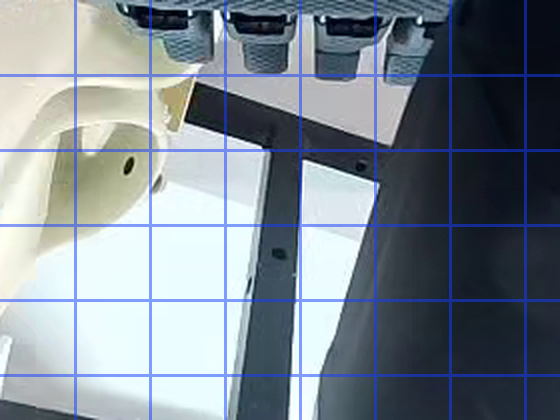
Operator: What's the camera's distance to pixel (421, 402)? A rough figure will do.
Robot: ~5 centimetres
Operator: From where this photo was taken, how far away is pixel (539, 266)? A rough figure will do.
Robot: ~4 centimetres
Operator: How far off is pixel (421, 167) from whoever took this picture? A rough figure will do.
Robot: ~5 centimetres
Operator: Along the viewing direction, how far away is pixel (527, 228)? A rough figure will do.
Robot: ~4 centimetres
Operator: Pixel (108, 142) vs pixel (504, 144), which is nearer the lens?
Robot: pixel (504, 144)
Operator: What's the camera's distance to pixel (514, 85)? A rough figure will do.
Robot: ~4 centimetres
